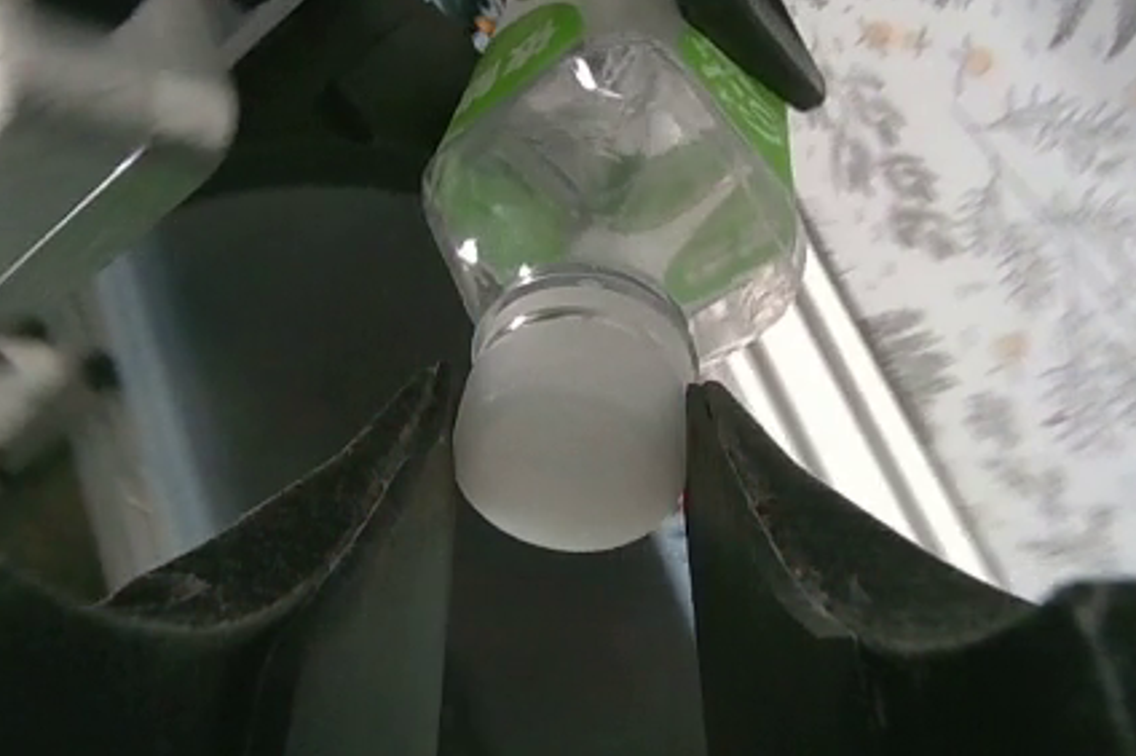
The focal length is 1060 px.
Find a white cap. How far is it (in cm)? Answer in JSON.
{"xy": [572, 451], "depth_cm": 13.8}
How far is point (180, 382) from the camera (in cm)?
71.6
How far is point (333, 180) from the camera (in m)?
0.20
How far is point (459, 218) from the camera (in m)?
0.18
